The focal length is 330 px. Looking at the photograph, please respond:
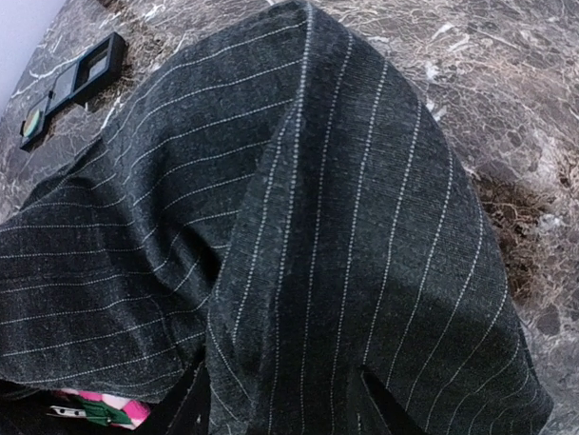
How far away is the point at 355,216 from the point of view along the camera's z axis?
0.268 feet

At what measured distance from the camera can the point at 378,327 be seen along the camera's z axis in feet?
0.280

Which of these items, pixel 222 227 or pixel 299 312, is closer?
pixel 299 312

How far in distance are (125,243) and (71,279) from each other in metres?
0.028

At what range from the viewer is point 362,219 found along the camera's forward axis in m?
0.081

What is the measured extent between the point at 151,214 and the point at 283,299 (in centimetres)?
5.7

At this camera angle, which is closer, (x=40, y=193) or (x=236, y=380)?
(x=236, y=380)

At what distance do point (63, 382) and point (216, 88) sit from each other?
0.374 ft

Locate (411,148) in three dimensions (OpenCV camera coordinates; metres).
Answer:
(0.031, -0.017, 0.077)

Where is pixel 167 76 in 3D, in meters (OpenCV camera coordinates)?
(-0.040, -0.047, 0.096)

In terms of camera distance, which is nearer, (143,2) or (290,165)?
(290,165)

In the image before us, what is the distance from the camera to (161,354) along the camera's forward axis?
0.340 ft

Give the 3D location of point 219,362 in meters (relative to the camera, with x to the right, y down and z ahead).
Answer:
(-0.020, 0.042, 0.087)

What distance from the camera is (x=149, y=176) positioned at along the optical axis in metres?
0.102

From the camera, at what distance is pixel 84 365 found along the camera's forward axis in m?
0.090

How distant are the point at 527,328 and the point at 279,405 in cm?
14.1

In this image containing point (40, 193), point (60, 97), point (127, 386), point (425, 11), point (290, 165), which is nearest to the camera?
point (290, 165)

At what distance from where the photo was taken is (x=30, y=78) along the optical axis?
42.1cm

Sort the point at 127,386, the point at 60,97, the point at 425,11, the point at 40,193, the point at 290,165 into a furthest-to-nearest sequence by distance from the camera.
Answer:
the point at 60,97
the point at 425,11
the point at 40,193
the point at 127,386
the point at 290,165

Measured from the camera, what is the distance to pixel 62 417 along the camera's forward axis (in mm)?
124

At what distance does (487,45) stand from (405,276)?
19.9 cm

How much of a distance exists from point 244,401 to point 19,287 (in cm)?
8.9

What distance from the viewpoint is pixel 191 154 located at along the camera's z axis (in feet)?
0.336
